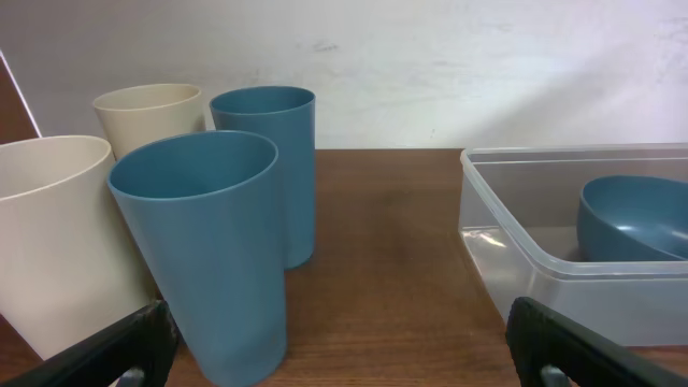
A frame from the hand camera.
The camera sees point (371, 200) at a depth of 0.48 m.
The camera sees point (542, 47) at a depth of 0.55 m.
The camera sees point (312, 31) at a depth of 0.54 m.
